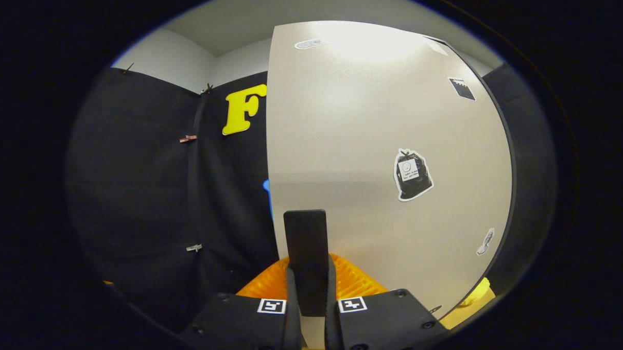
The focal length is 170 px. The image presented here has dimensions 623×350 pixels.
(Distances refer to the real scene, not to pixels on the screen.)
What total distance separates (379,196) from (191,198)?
89.8 centimetres

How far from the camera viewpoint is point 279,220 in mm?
134

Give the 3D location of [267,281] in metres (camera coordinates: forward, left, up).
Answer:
(0.086, 0.029, -0.080)

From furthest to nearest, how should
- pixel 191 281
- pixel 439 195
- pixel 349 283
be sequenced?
1. pixel 191 281
2. pixel 439 195
3. pixel 349 283

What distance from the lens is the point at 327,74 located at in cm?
14.2

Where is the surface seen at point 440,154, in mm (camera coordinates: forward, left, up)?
(126, -127, 24)

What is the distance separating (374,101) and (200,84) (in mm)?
1206

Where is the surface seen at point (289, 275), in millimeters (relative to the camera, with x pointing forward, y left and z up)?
(95, 16, -78)

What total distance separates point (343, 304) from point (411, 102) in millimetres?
193

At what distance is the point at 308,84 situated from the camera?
144 mm

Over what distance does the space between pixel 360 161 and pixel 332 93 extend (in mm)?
79

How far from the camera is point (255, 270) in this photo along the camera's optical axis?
0.682m

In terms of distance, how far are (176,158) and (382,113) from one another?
961mm

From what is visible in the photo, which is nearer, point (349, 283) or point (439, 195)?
point (349, 283)

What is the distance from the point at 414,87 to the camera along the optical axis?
131mm

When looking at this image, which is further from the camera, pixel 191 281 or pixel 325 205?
pixel 191 281

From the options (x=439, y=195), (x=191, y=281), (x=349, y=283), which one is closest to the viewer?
(x=349, y=283)

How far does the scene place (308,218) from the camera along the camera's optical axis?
0.109 meters

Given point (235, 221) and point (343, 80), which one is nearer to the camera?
point (343, 80)

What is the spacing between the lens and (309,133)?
141 mm

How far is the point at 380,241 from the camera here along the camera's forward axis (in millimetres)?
129

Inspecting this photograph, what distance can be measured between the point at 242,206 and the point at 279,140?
634mm

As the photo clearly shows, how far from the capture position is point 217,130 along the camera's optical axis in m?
0.738
